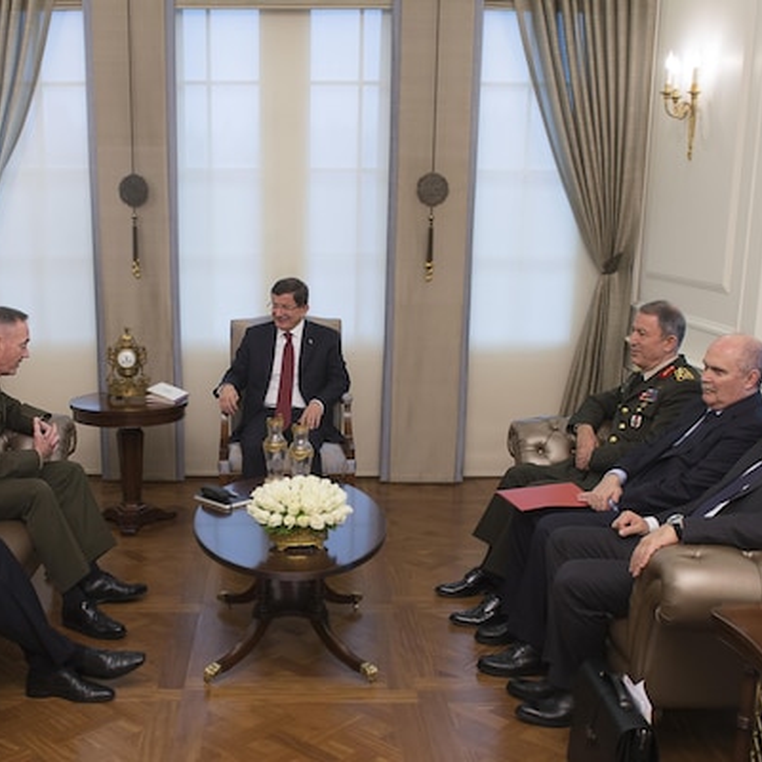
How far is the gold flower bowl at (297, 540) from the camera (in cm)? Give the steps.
Endpoints: (267, 537), (328, 534)
True size ≈ 19.5 cm
Apparent size = √((328 − 267)² + (537 − 534)²) = 61 px
Focal length ≈ 890 px
Distance from the camera = focal length × true size / apparent size = 890 × 19.5 / 61 = 284.5 cm
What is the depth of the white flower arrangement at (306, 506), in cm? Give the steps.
Endpoints: (246, 505), (352, 508)
True size ≈ 33.6 cm
Apparent size = √((352 − 246)² + (508 − 505)²) = 106 px
Distance from the camera = focal length × true size / apparent size = 890 × 33.6 / 106 = 282.1 cm
